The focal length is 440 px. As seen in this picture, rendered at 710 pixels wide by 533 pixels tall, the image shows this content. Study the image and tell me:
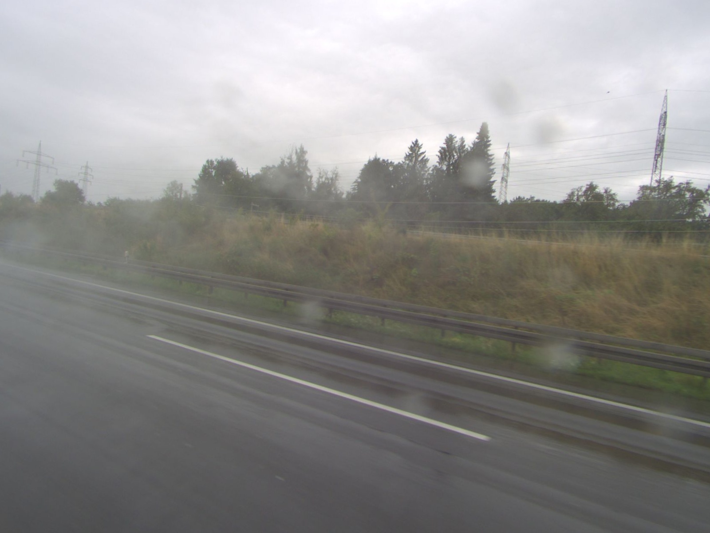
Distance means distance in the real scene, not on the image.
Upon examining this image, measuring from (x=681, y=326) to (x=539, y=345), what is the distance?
5.44 m

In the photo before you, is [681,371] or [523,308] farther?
[523,308]

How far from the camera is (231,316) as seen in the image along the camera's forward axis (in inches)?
475

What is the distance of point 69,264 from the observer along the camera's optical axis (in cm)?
2355

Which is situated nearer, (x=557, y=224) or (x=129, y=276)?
(x=129, y=276)

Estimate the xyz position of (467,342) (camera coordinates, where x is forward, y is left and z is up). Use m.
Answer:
(11.48, -2.97, -1.94)

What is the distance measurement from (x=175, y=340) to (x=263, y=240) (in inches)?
686

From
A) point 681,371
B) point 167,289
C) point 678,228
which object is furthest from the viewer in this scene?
point 678,228

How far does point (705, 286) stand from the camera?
46.3ft

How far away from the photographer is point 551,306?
1466 centimetres

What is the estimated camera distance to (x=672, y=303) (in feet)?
44.3

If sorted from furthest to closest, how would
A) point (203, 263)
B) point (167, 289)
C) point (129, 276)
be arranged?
point (203, 263) → point (129, 276) → point (167, 289)

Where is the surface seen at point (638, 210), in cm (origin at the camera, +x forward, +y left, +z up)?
(6860, -4477, 852)

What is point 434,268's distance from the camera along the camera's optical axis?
18631mm

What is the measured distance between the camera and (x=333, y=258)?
21481 mm

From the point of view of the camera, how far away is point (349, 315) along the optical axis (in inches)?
559

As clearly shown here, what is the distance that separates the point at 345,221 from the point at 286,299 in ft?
31.8

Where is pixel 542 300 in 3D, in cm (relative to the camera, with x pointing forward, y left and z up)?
(1503, -651, -115)

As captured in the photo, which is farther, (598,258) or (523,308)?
(598,258)

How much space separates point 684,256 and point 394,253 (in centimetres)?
1120

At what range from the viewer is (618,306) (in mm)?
13833

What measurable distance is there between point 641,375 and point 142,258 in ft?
66.5

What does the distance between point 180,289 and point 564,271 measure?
15199mm
